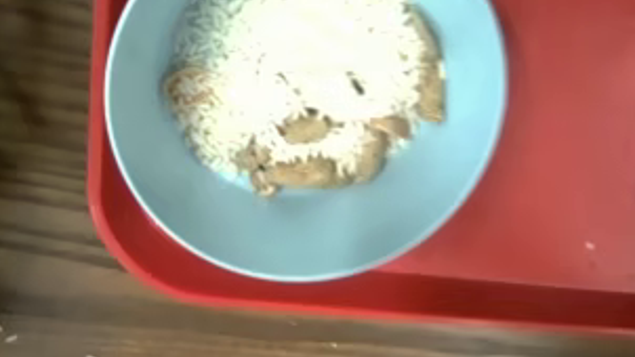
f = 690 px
Q1. Using depth, how far is the surface at column 284, row 349 from the small white bowl seen at column 308, row 87?
A1. approx 12.2 cm

Q2. Using depth, how far is the surface at column 463, row 171 from the surface at column 287, row 192?
A2. approx 6.6 cm

Q3. Using depth, how far is the surface at column 293, row 217 from the surface at column 91, row 141?
A3. approx 7.7 cm

